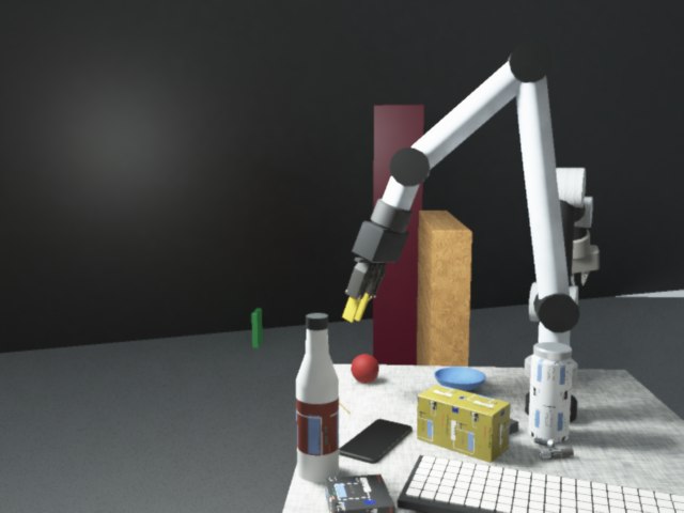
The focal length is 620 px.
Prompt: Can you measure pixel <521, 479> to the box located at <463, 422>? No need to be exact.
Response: Roughly 13 cm

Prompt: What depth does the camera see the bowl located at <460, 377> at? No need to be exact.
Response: Roughly 127 cm

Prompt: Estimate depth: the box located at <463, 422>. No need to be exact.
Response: Roughly 94 cm

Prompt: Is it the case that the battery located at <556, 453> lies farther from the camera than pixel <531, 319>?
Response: No

